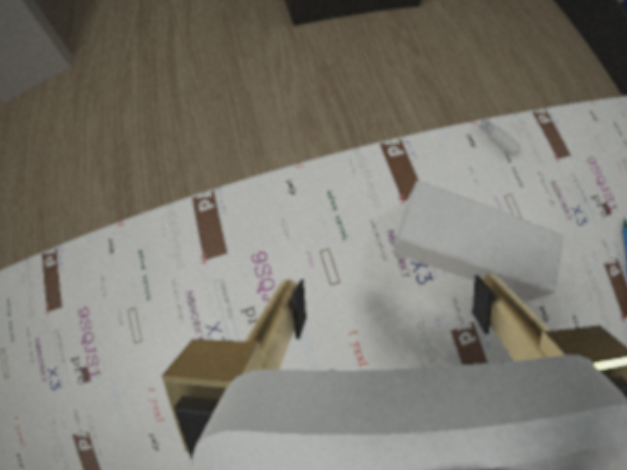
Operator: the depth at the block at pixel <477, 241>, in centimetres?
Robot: 23 centimetres
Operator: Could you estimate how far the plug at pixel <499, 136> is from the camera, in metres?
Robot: 0.28 metres
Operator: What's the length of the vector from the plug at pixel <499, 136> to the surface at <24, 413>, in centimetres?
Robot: 46 centimetres
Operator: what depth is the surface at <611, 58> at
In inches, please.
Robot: 46 inches
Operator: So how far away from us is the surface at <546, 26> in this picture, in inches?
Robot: 52 inches
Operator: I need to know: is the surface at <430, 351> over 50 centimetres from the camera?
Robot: No
